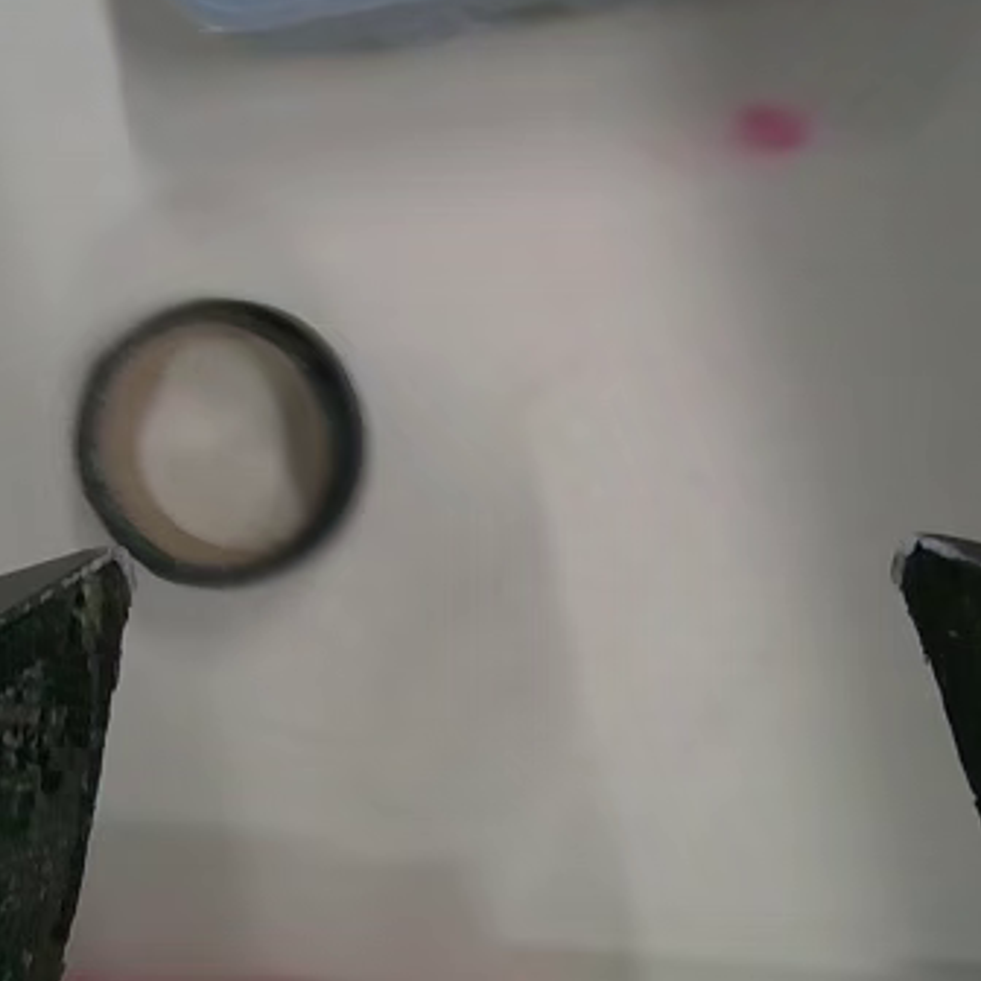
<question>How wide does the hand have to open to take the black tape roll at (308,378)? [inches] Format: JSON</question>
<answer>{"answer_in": 1.7}</answer>
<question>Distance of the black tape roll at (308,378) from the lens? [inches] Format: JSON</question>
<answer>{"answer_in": 6.3}</answer>
